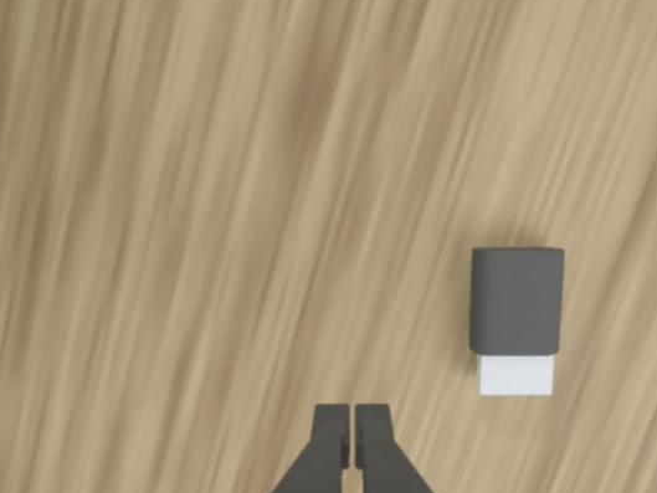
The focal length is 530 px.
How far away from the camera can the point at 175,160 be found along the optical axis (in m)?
0.159

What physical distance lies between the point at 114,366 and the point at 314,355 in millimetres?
63

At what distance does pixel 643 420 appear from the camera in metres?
0.161

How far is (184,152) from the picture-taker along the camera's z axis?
0.159 meters

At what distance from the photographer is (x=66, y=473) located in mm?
171

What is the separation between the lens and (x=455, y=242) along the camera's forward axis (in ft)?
0.518

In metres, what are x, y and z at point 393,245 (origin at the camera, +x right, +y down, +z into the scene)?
(0.020, 0.000, 0.159)

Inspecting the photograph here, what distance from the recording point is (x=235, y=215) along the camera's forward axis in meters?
0.160

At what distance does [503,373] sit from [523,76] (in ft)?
0.282

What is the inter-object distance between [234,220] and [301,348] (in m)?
0.044

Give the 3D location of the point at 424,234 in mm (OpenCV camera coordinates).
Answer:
(29, -4, 158)

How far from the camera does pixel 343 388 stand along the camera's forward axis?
0.539 feet

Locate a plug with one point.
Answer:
[516, 318]

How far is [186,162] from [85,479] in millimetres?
109

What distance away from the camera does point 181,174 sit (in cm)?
16.0
